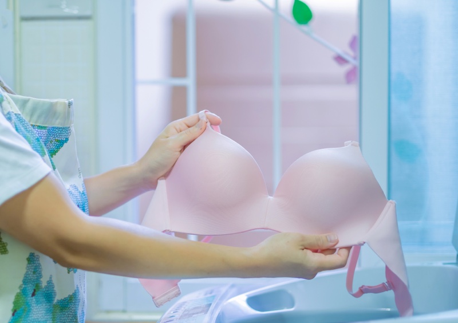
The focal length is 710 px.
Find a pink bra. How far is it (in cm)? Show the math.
Position in the image: (293, 205)
Edge pixels: (158, 185), (396, 224)
Apparent size = √((396 − 158)² + (224 − 185)²) = 241 px
True size ≈ 34.0 cm
Distance = focal length × true size / apparent size = 710 × 34.0 / 241 = 100.2 cm
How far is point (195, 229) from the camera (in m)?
1.006
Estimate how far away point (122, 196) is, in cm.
113.1
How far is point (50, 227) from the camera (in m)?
0.826
